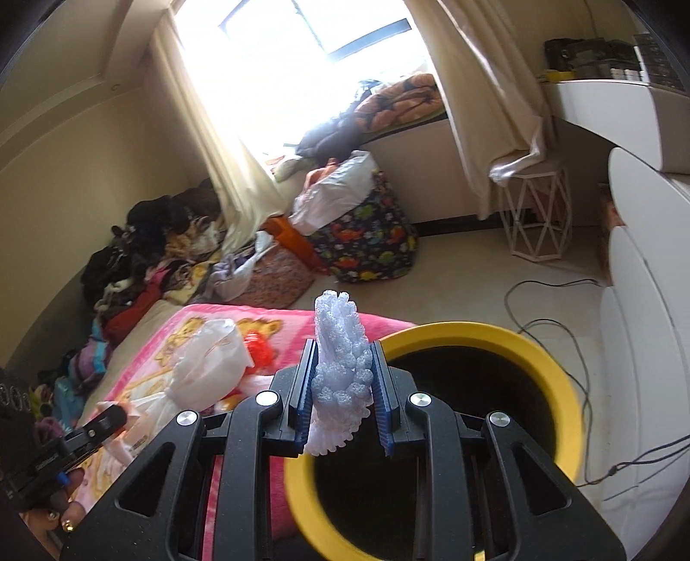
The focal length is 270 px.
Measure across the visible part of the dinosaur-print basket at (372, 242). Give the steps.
Real span ≈ 49.9 cm
Opposite edges: (329, 269), (403, 213)
Span in pixels = sqrt((403 - 329)^2 + (269 - 213)^2) = 93 px
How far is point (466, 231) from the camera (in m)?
1.386
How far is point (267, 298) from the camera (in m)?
1.497
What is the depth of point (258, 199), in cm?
176.8
